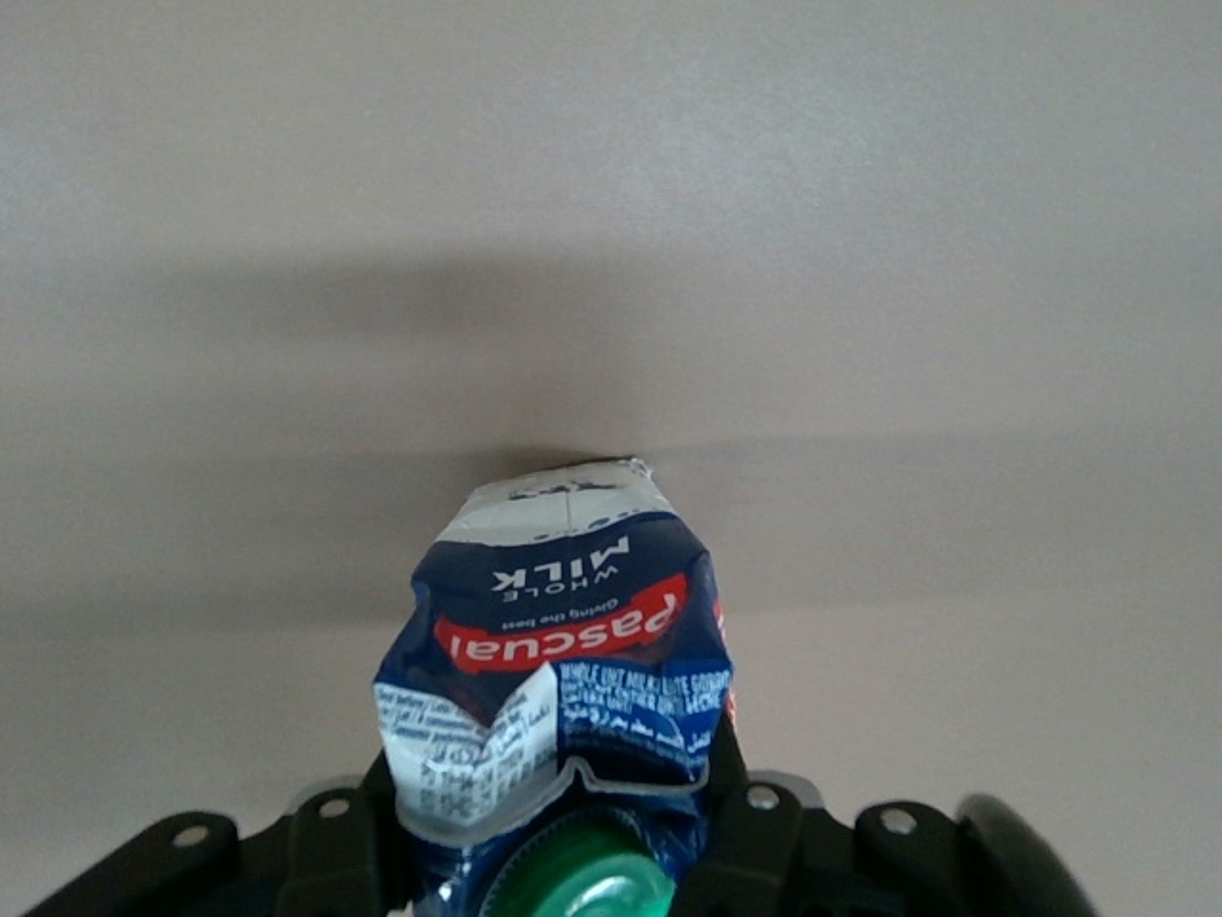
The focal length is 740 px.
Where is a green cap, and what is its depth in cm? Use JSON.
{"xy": [587, 868], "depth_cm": 10.6}
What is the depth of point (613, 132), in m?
0.274
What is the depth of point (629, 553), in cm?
15.9
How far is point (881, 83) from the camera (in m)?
0.272
